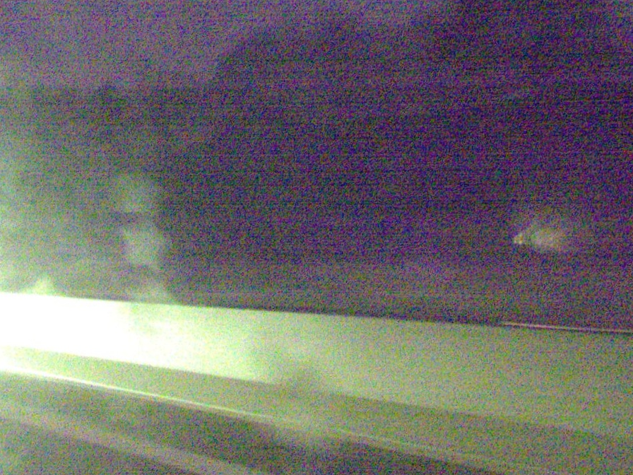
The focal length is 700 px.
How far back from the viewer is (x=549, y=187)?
34.3m

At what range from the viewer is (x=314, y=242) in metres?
36.9

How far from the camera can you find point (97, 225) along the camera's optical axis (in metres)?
49.6

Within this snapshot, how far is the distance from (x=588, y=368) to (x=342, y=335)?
173 cm

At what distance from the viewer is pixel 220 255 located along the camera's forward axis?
3944 centimetres

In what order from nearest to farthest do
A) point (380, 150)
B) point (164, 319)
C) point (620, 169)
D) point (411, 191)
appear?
1. point (164, 319)
2. point (620, 169)
3. point (411, 191)
4. point (380, 150)

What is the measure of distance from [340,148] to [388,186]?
13584 millimetres

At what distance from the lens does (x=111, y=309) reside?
712cm

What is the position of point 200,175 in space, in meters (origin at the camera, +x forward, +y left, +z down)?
(44.88, 7.49, -3.88)

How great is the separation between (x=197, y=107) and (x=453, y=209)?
1689 cm

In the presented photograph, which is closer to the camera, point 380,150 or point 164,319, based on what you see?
point 164,319

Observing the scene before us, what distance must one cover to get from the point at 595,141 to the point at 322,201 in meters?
14.4

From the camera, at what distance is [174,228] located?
4311 centimetres

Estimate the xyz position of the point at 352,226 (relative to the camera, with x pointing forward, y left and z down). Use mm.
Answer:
(35855, -1654, -530)

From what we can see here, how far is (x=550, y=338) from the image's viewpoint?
4898mm

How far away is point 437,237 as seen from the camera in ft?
110

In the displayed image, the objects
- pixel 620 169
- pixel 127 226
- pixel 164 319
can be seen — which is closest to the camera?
pixel 164 319

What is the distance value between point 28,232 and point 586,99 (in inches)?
1599

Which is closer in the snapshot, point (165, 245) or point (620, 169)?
point (620, 169)

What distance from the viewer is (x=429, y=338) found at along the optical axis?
5.32 meters

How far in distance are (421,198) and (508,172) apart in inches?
163

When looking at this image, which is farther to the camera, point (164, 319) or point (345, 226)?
point (345, 226)

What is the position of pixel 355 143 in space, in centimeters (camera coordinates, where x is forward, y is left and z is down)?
(4412, -220, -557)
